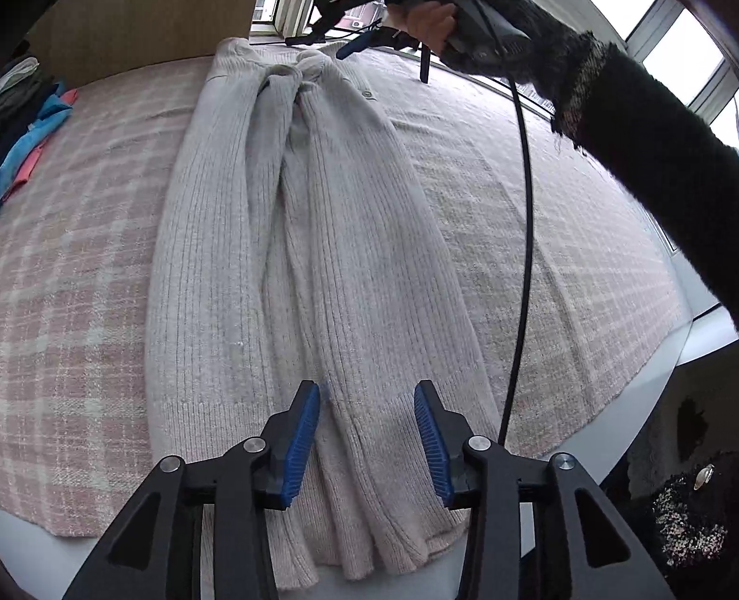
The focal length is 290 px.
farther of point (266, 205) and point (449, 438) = point (266, 205)
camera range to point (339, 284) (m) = 0.155
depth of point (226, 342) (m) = 0.123
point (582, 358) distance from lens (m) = 0.239
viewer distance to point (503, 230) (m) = 0.281
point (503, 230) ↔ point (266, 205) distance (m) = 0.234
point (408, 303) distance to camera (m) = 0.163
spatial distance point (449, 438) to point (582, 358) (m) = 0.250
